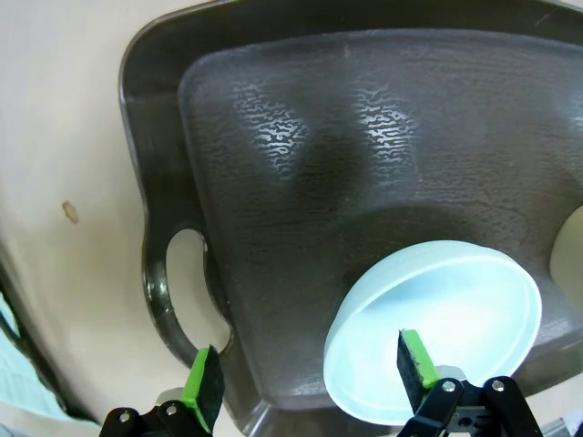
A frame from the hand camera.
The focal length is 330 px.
i need the depth for the spot at <362, 101>
In inches, please.
~5.7 inches
How far does the camera sit from the spot at <270, 410>? In inches, please.
~9.0 inches
Tell me how far into the scene the spot at <322, 215> sits, measured from the camera. In inches, please.
~6.6 inches
Estimate the true distance between the spot at <322, 215> and the spot at <37, 323>. In inches, please.
~8.6 inches
Estimate the camera's range to the spot at <156, 125>. In inches, please.
~5.6 inches
So how far away from us is the spot at <546, 295> in this picture? In inches, please.
~8.1 inches
How far does the spot at <291, 258> lie from the point of view of this shot? In inches, please.
~7.0 inches
